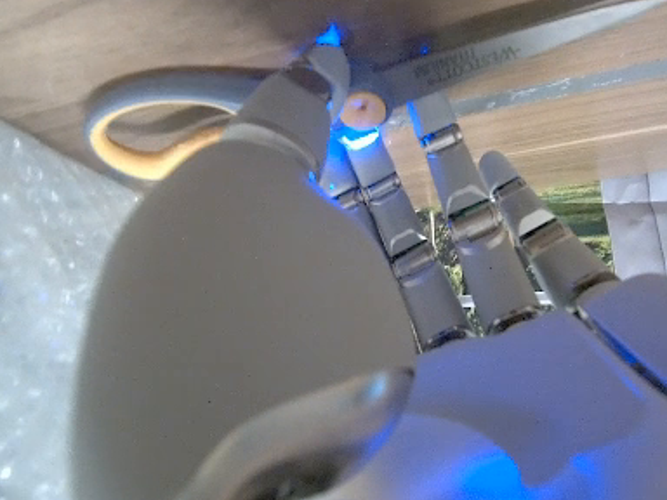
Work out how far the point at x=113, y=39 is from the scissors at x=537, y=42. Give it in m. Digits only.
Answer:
0.13
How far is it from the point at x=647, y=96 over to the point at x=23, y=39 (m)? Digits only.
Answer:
0.25
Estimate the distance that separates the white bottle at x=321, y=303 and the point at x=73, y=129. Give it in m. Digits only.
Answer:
Not found
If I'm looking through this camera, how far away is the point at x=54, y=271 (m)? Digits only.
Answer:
0.15
